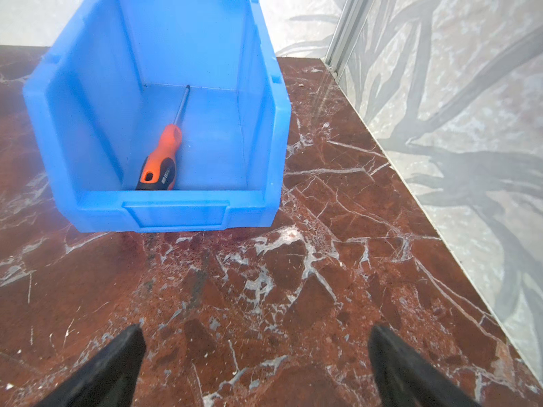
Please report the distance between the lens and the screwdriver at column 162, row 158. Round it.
8 in or so.
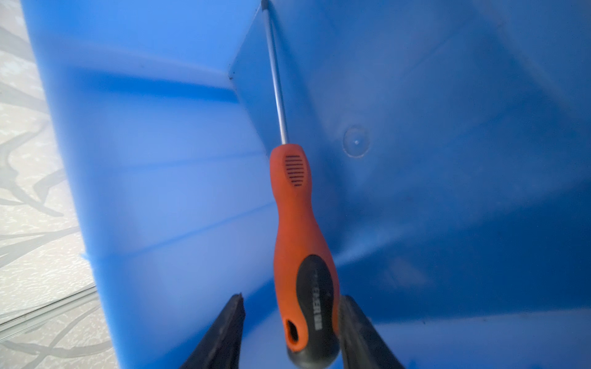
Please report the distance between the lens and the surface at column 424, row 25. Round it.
3 in or so.
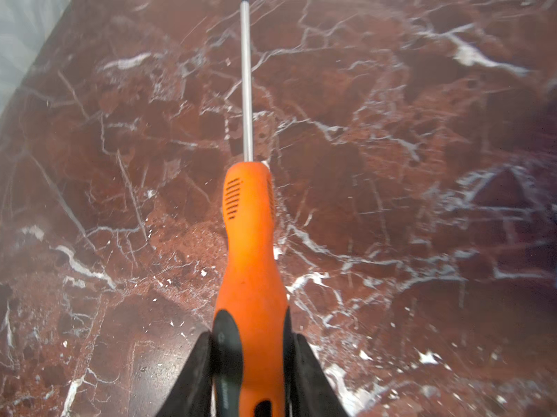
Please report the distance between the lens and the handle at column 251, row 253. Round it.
3 in or so.
